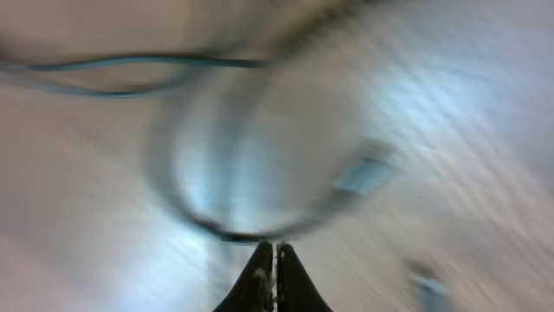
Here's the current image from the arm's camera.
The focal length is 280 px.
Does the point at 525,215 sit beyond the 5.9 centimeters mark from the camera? yes
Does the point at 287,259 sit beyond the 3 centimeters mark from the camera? yes
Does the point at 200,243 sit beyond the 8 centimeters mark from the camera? yes
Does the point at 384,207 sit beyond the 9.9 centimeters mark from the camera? yes
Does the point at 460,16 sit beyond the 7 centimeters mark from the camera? yes
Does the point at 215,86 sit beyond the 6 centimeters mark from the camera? yes
